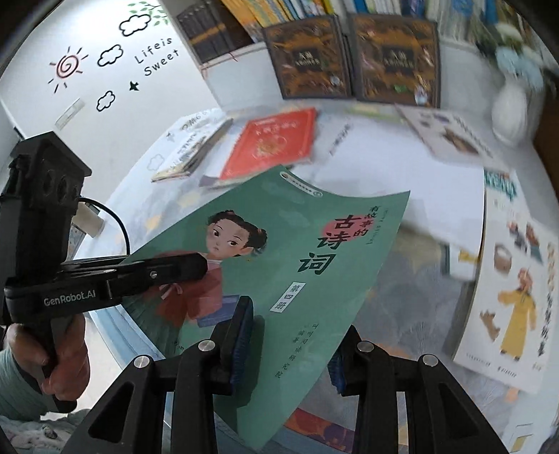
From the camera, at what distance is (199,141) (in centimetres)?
50.9

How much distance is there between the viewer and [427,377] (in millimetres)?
48

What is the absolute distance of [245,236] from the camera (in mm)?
181

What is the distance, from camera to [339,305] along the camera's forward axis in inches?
3.87

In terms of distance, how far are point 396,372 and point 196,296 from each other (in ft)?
0.456

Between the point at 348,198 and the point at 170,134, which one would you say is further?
the point at 170,134

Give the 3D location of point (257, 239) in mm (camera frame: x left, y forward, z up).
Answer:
(18, 181, -10)

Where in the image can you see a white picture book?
(509, 291)

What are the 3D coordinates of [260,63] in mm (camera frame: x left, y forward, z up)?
(55, 503, 472)

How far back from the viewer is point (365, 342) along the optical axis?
0.073 meters

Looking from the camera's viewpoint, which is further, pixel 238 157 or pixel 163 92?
pixel 163 92

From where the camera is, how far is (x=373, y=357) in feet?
0.209

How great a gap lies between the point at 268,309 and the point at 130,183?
2.353 feet

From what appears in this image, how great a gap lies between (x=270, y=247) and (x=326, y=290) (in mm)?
74

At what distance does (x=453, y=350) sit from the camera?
13.5 centimetres

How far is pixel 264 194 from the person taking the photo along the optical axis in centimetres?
21.4

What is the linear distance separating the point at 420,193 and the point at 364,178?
0.075 metres

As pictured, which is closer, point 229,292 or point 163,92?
point 229,292
